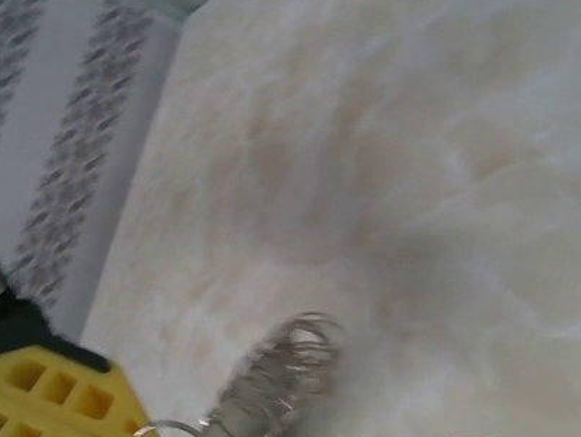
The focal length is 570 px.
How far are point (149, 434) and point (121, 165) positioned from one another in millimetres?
696

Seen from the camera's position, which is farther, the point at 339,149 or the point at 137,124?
the point at 137,124

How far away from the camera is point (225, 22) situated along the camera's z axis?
65.0 centimetres

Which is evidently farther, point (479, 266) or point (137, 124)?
point (137, 124)

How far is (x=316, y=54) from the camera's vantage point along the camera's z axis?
42.8 cm

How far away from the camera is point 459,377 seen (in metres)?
0.22

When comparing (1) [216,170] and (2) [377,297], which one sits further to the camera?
(1) [216,170]

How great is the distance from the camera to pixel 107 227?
2.647 ft

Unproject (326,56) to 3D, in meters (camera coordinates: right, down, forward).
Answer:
(0.026, -0.115, 0.413)

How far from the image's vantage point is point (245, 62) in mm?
553

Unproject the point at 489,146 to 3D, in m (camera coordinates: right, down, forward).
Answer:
(0.088, -0.032, 0.252)

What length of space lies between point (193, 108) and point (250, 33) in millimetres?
119

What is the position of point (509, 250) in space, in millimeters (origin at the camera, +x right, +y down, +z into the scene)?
(88, 13, 224)

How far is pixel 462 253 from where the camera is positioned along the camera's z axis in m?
0.24

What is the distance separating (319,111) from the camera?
394 mm

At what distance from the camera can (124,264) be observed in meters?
0.68

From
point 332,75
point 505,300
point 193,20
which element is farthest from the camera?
point 193,20

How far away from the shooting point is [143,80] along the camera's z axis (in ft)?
2.73

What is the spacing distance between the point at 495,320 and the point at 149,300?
414 millimetres

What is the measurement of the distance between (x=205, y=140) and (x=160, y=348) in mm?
210

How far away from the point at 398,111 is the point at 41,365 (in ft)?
0.73

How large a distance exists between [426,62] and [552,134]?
0.10 metres

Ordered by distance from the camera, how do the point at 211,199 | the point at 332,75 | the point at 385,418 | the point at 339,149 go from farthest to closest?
1. the point at 211,199
2. the point at 332,75
3. the point at 339,149
4. the point at 385,418
